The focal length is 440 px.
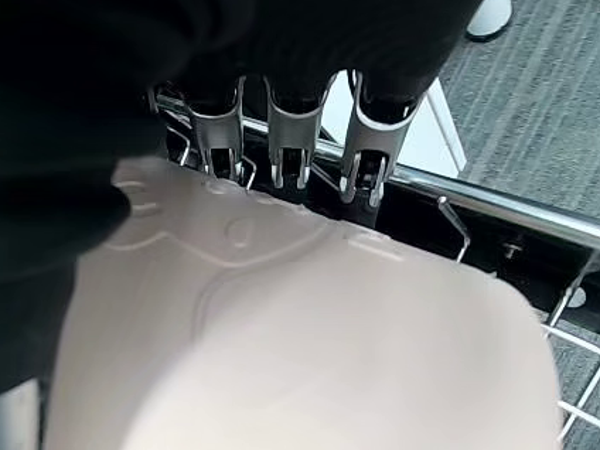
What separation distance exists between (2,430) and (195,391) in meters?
0.034

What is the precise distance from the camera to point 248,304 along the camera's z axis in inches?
3.65

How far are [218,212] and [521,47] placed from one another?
668 mm

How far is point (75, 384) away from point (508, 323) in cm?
10.6

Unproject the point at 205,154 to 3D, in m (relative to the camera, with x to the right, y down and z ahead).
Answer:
(-0.030, -0.023, 0.143)

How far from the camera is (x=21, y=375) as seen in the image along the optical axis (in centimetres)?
5.6

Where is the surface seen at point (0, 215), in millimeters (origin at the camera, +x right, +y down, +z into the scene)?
(-34, -1, 47)

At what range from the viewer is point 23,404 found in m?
0.058

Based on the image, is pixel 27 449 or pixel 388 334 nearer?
pixel 27 449

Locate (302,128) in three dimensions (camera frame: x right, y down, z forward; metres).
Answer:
(0.001, -0.027, 0.129)

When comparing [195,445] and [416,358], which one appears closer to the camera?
[195,445]

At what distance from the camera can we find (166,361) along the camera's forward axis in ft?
0.267

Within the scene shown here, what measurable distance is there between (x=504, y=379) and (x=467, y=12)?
8.2cm

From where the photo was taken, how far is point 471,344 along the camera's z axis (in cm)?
11.2

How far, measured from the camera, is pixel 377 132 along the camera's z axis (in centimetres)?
12.4

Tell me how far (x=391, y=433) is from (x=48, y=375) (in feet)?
0.226

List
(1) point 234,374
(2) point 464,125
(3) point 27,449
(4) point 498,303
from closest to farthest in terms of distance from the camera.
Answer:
(3) point 27,449 → (1) point 234,374 → (4) point 498,303 → (2) point 464,125

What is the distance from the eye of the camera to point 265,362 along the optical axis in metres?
0.088

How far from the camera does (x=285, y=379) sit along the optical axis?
88 mm

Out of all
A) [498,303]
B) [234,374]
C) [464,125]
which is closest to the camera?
[234,374]

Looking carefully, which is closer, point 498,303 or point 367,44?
point 367,44

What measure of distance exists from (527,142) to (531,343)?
0.562 metres

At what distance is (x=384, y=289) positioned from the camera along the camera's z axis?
11.2 centimetres
